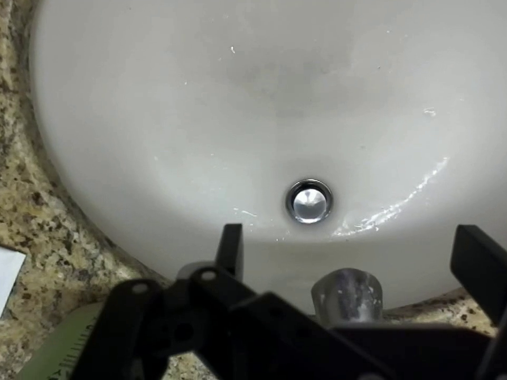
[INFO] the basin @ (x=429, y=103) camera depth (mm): 273
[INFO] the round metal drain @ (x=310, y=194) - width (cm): 3.5
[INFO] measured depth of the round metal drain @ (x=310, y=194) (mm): 294
